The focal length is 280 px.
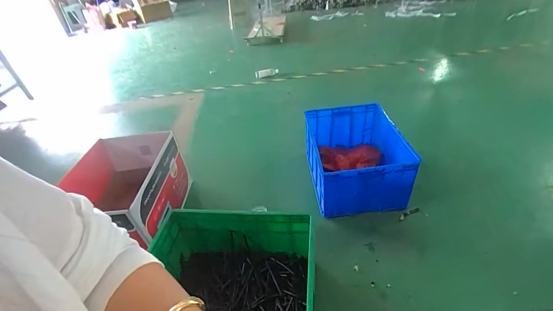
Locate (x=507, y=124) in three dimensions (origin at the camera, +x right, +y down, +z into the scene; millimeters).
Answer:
(1475, -196, 1779)

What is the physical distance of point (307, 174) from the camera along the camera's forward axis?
2.144 m

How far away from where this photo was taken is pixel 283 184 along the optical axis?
234.2 cm

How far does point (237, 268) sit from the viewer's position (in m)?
1.025

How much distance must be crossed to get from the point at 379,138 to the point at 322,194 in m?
0.532

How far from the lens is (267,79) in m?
2.564

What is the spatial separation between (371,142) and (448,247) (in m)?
0.685

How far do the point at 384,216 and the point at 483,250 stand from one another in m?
0.366

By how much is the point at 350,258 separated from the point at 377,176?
359 mm

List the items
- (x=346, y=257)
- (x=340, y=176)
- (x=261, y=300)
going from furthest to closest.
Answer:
1. (x=340, y=176)
2. (x=346, y=257)
3. (x=261, y=300)

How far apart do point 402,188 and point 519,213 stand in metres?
0.476

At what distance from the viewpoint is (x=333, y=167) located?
5.593 feet

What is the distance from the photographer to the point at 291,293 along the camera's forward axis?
0.983 m

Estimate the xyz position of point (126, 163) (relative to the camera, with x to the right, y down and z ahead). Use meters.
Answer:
(-0.854, 0.045, 1.582)

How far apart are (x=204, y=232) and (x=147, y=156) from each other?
690 mm

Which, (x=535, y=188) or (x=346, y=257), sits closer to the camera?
(x=346, y=257)

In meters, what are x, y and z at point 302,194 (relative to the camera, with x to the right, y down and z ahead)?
(0.216, 0.321, 2.277)

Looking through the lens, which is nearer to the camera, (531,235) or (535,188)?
(531,235)

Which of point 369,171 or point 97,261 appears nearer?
point 97,261

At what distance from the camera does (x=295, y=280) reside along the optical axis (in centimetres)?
103.7

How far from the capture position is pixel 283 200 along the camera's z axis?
2.411 m

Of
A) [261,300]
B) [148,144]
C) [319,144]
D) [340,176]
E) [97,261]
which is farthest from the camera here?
[319,144]

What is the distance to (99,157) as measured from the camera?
1580mm
